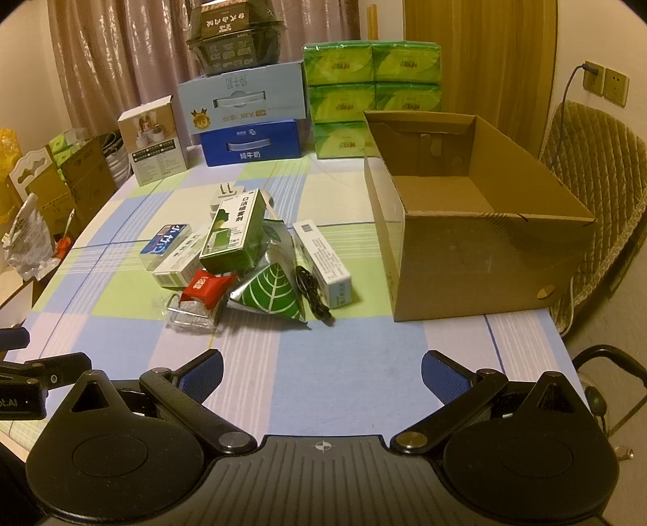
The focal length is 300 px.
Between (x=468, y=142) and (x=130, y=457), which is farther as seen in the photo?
(x=468, y=142)

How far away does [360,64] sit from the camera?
1.506 ft

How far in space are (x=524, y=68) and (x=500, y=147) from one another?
549mm

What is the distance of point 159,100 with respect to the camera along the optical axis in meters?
0.542

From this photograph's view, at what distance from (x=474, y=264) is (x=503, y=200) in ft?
0.797

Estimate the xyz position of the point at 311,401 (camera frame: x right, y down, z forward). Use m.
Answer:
(-0.009, 0.106, 0.249)

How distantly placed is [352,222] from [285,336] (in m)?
0.212

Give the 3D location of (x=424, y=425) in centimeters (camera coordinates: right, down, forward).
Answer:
(2.4, 3.3, 6.1)

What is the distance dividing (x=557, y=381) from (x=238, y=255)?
0.289 meters

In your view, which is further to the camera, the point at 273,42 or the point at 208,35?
the point at 273,42

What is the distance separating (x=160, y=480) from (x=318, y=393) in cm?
22.6

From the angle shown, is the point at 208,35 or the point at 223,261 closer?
the point at 223,261

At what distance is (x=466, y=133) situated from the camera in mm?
452

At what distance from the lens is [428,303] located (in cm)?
28.2

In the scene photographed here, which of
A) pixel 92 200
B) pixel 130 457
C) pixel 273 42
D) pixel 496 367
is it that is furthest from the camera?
pixel 92 200

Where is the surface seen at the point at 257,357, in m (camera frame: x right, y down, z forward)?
(-0.064, 0.077, 0.286)

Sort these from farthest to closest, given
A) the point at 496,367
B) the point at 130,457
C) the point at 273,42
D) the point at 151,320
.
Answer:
the point at 273,42 → the point at 151,320 → the point at 496,367 → the point at 130,457

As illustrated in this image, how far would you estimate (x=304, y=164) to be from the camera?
59.7 centimetres

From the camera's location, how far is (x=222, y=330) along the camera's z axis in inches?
12.29

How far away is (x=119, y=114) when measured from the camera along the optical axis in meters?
1.278

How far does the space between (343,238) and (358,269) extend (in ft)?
0.206

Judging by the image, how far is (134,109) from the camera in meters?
0.526

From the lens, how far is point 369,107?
51.7cm
